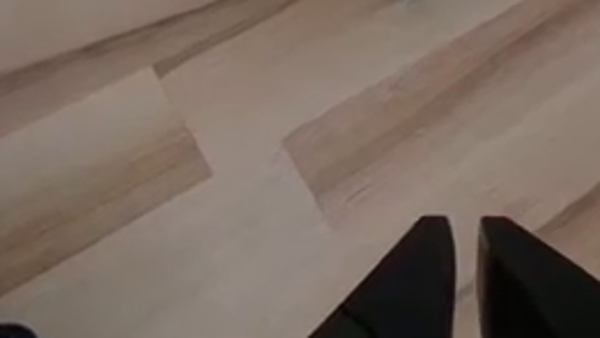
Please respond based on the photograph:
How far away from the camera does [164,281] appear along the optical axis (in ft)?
0.93

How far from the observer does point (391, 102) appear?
1.033 feet

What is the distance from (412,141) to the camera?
12.46 inches

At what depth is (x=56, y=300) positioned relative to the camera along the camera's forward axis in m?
0.27

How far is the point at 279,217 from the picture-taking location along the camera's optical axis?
0.30 meters

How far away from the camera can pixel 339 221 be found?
0.998 feet

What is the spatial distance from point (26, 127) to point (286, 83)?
9.5 cm

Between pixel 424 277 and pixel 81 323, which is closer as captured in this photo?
pixel 424 277

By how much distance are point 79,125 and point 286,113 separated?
0.250 ft

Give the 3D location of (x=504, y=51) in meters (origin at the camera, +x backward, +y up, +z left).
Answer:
(-0.334, 0.054, -0.095)

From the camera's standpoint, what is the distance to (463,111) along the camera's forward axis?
1.066 feet

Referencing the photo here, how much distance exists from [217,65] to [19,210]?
0.09 metres

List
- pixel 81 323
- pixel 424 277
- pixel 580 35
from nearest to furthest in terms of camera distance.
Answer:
pixel 424 277 → pixel 81 323 → pixel 580 35

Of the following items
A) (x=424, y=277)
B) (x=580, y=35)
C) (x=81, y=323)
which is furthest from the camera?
(x=580, y=35)

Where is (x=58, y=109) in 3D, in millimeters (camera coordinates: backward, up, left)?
(-275, 21, 83)

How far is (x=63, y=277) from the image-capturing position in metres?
0.27

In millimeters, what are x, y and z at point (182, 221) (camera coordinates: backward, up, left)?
(-285, -19, 42)

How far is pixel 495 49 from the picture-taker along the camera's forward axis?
332mm

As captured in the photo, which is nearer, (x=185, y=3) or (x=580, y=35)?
(x=185, y=3)

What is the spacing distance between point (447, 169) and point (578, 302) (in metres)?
0.25

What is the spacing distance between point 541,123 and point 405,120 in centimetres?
7.1

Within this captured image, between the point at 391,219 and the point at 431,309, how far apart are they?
0.24 m

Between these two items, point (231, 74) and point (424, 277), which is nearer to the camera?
point (424, 277)
